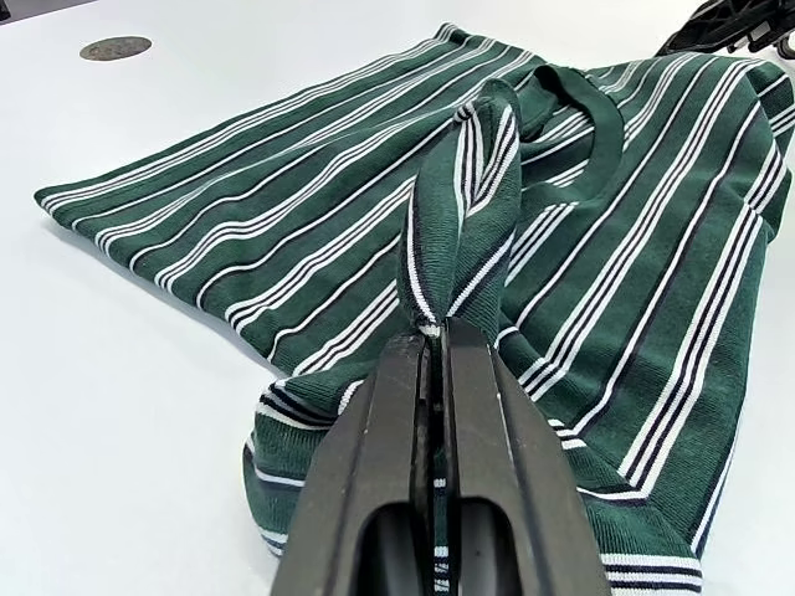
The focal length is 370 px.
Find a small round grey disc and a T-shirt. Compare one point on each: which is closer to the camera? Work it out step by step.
Small round grey disc: at (114, 49), depth ≈ 32.9 cm
T-shirt: at (589, 214), depth ≈ 19.4 cm
Depths: 19.4 < 32.9
Closer: T-shirt
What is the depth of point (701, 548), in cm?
11.2
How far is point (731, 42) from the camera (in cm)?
26.8
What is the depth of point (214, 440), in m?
0.13
